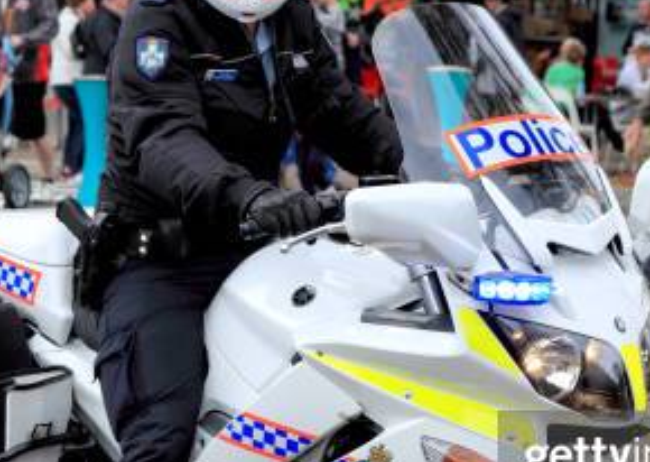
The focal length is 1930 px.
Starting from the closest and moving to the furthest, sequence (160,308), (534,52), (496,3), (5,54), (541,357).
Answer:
(541,357)
(160,308)
(5,54)
(496,3)
(534,52)

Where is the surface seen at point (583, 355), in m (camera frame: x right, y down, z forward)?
(0.49, 0.23, 3.62)

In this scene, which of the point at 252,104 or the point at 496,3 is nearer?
the point at 252,104

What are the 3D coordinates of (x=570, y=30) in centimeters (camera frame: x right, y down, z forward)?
(362, -295, 2853)

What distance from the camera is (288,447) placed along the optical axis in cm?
405

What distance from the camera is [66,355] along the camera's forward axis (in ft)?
15.5

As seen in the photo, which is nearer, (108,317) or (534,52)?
(108,317)

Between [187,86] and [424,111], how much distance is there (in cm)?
59

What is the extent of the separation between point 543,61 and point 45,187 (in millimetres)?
11672

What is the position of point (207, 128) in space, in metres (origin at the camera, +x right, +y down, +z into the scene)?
(-0.26, -0.23, 4.35)

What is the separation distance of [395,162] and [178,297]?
2.35 ft

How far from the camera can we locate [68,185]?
16658 mm

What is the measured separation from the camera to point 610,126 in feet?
68.2

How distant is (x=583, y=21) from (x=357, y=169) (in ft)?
78.8

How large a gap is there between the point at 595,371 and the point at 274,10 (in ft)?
4.14

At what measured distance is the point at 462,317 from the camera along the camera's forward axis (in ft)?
12.2

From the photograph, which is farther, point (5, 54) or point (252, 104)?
point (5, 54)

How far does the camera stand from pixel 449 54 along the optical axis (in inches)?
160

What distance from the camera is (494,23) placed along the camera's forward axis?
14.0 feet

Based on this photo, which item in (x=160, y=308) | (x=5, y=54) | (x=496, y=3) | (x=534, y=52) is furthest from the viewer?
(x=534, y=52)

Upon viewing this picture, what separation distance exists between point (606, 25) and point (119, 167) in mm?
24848

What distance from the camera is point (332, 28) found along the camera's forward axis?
1543 cm

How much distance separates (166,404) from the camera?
4.19 m
